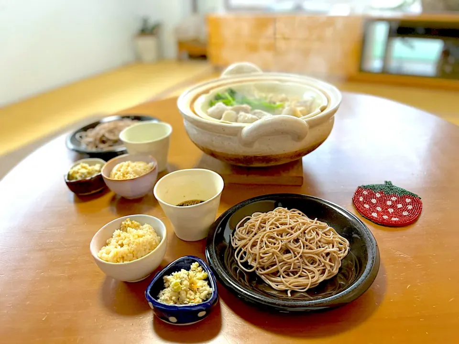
<question>What's the depth to the soba noodle at (288, 249)?</question>
<answer>The camera is 732 mm from the soba noodle at (288, 249).</answer>
<question>The surface at (41, 170) and the small white bowl at (134, 265): which of them is farther from the lens?</question>
<answer>I think the surface at (41, 170).</answer>
<question>What's the camera depth reading for the black ceramic plate at (314, 297)?</question>
<answer>Close to 664 mm.</answer>
